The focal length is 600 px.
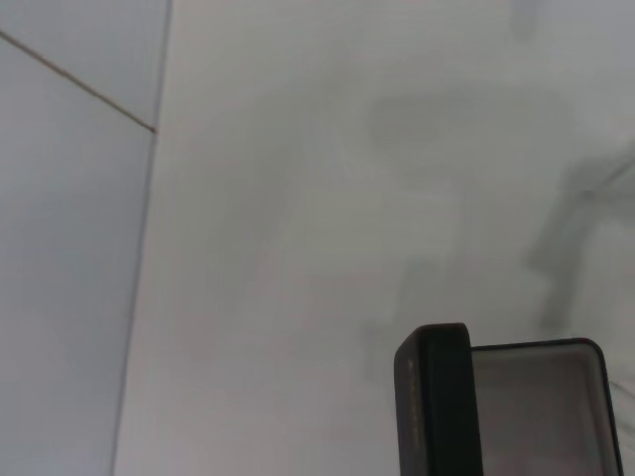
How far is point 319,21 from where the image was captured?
41.3cm

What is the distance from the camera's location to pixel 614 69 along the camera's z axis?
0.31 metres

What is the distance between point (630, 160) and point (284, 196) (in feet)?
0.63

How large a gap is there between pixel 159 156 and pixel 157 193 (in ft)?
0.10

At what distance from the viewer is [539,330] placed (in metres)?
0.28

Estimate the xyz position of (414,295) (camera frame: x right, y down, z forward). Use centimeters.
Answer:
(5.5, 2.9, 32.0)

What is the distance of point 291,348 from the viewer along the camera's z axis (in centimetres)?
34.7

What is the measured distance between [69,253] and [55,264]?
13 mm

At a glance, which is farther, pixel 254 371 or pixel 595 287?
pixel 254 371

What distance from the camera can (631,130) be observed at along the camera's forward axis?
29.3 centimetres

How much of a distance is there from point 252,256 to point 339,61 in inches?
5.45

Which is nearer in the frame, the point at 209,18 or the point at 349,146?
the point at 349,146

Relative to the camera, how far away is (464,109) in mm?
340

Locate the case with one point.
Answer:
[442, 402]

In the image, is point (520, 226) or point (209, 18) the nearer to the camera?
point (520, 226)

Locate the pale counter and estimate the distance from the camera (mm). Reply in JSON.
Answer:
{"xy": [299, 198], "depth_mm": 376}

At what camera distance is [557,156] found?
0.31 m

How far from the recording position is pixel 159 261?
1.366 ft

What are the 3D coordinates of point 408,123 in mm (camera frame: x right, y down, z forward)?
(57, -69, 355)
